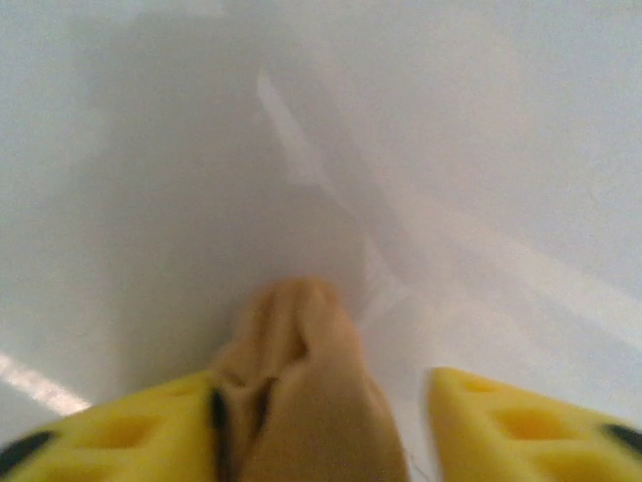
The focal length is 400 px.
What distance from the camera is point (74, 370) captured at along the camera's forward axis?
0.085 m

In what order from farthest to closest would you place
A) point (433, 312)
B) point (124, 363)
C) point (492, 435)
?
point (433, 312) → point (124, 363) → point (492, 435)

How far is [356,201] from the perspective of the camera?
93 millimetres

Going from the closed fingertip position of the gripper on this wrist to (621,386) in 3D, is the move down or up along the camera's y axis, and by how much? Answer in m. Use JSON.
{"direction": "down", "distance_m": 0.025}

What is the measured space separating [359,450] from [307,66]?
0.247 feet

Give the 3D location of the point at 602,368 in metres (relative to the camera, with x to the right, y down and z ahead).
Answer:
(0.109, 0.049, 0.151)

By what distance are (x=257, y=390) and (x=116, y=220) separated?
43 millimetres

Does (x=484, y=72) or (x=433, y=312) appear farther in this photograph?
(x=433, y=312)

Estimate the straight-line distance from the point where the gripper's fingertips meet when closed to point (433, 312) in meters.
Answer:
0.039

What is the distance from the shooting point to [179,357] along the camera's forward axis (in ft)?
0.302

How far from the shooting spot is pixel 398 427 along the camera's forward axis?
0.411ft

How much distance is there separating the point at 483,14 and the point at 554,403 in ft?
0.268

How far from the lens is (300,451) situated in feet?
0.237

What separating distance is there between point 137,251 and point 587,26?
0.118 metres

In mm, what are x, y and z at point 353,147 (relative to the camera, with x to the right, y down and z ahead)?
(7, -21, 88)

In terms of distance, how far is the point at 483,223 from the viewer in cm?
10.7

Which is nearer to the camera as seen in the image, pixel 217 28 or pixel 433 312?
pixel 217 28

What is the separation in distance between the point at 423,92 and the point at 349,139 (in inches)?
0.80

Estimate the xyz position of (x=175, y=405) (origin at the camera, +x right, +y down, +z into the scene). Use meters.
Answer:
(-0.027, 0.031, 0.073)

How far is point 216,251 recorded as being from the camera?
0.282ft

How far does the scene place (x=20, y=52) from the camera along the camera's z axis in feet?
0.211

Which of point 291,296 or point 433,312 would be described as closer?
point 291,296

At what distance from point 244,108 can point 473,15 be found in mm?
55

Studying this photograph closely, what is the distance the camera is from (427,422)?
9.2 cm

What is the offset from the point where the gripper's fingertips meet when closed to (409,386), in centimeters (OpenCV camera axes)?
(2.5, 1.0, 2.7)

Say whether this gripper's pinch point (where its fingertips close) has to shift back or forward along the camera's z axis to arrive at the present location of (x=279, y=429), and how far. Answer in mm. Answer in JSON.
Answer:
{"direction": "back", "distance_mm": 21}

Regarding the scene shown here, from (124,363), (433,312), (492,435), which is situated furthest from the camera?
(433,312)
